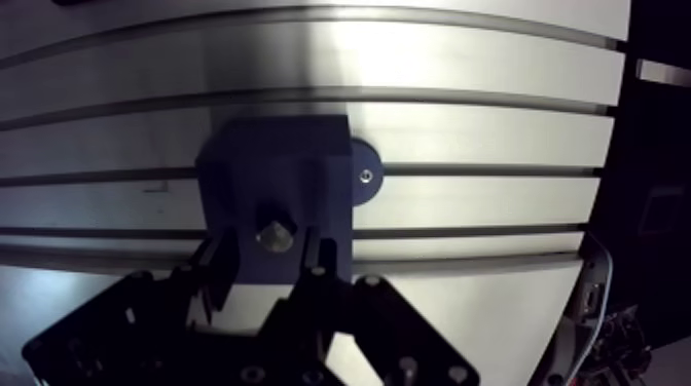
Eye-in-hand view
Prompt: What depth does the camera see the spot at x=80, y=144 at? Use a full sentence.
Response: From where the picture was taken, the spot at x=80, y=144 is about 23.9 centimeters away.

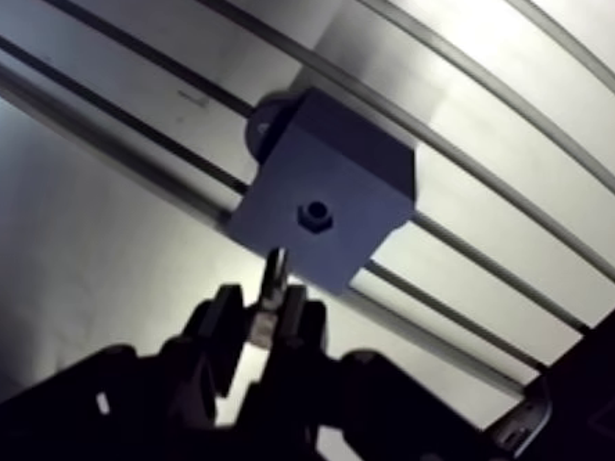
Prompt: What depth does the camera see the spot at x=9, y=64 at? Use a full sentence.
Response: From where the picture was taken, the spot at x=9, y=64 is about 33.6 centimeters away.

